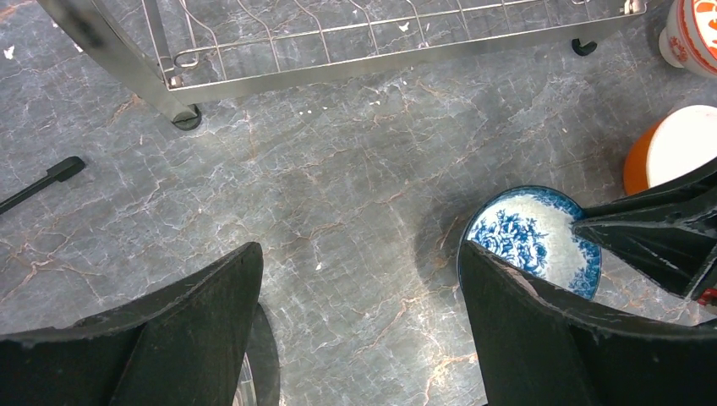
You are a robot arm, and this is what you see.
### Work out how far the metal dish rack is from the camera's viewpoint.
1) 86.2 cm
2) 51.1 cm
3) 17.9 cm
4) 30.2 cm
4) 30.2 cm

